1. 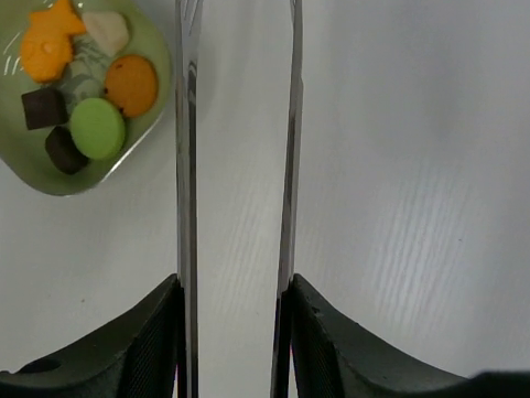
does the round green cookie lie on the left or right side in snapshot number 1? Left.
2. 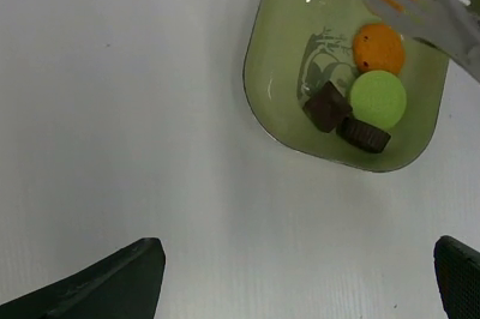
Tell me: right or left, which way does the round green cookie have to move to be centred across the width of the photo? Left.
